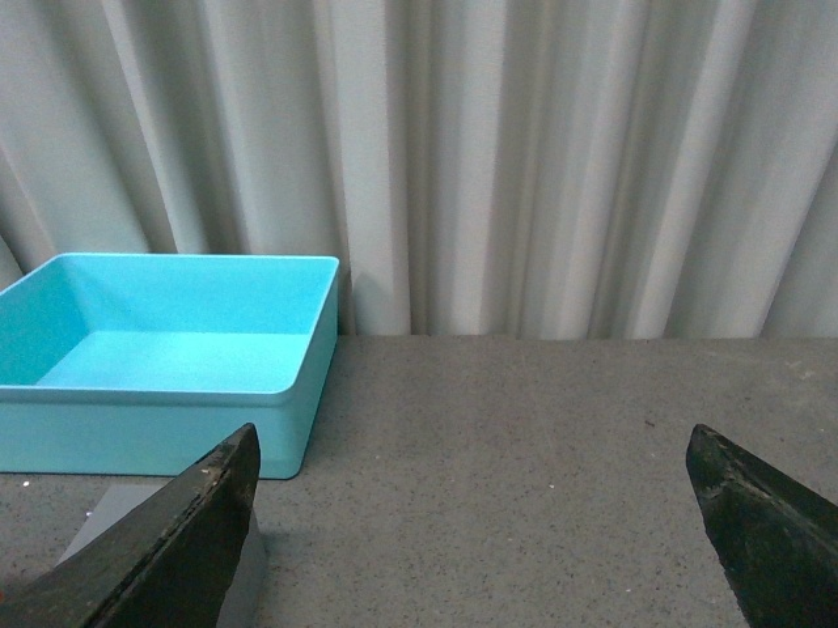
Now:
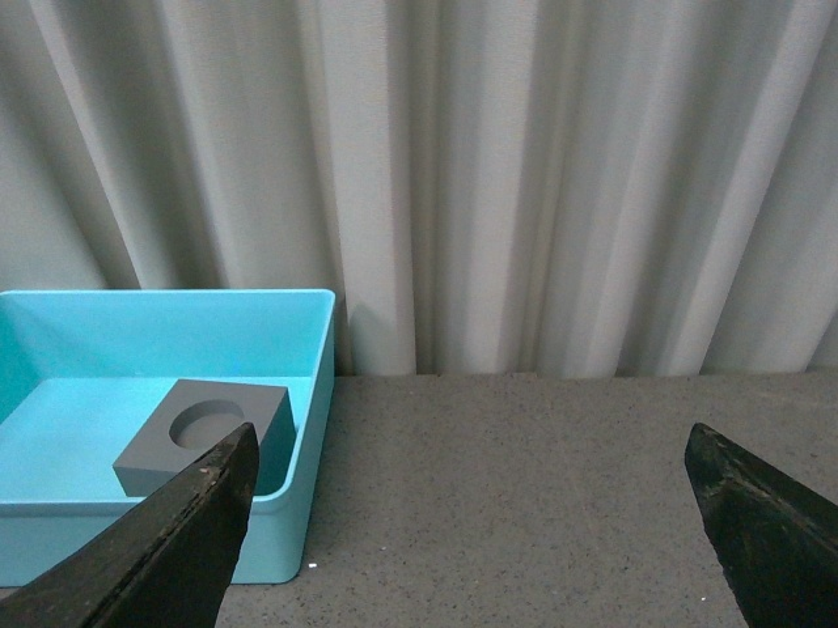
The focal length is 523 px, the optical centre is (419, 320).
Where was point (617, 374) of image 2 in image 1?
[588, 338]
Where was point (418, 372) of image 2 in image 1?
[412, 333]
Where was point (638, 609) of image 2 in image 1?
[583, 500]
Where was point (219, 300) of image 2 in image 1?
[242, 264]
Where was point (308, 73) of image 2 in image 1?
[322, 73]
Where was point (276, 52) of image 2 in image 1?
[297, 55]
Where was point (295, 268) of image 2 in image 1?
[307, 239]
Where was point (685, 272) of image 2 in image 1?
[642, 246]
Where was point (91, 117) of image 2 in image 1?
[146, 105]
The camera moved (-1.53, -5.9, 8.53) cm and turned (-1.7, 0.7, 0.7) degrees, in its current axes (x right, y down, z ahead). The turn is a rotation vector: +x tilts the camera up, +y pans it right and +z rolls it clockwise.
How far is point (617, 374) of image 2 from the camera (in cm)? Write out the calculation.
Same point in image 1: (588, 338)
Lens distortion: small
With the camera's turn undone = (588, 338) rotated by (1.7, -0.7, -0.7) degrees = (581, 320)
Parallax in y = 320 − 374 = -54 px
Pixels from centre = 320 − 320 = 0 px
Depth = (focal length × move down − pixels from centre × move ahead) ÷ parallax = (523 × (-5.9) − 0 × 8.53) ÷ (-54) = (-3085.7 − 0) ÷ (-54) = -3085.7 ÷ (-54) = 57.1 cm
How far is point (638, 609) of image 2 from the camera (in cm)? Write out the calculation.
Same point in image 1: (583, 500)
Lens distortion: small
With the camera's turn undone = (583, 500) rotated by (1.7, -0.7, -0.7) degrees = (577, 480)
Parallax in y = 480 − 609 = -129 px
Pixels from centre = 480 − 320 = 160 px
Depth = (focal length × move down − pixels from centre × move ahead) ÷ parallax = (523 × (-5.9) − 160 × 8.53) ÷ (-129) = (-3085.7 − 1364.8) ÷ (-129) = -4450.5 ÷ (-129) = 34.5 cm
